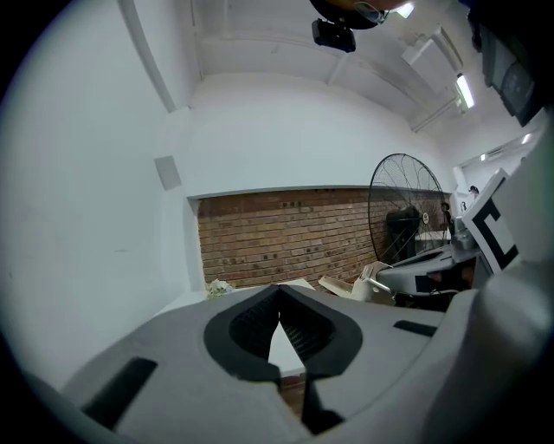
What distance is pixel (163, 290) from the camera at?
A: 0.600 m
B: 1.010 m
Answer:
A
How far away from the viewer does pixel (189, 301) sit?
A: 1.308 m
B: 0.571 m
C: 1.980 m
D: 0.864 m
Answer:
B
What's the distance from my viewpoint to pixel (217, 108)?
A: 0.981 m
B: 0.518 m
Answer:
A
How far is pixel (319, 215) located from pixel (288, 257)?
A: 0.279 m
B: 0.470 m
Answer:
B
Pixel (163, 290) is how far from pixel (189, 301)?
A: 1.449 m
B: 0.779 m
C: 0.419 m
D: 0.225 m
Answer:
D
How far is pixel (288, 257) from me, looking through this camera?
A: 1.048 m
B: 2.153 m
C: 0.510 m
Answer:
A
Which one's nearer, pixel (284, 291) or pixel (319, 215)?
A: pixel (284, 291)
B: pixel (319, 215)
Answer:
A
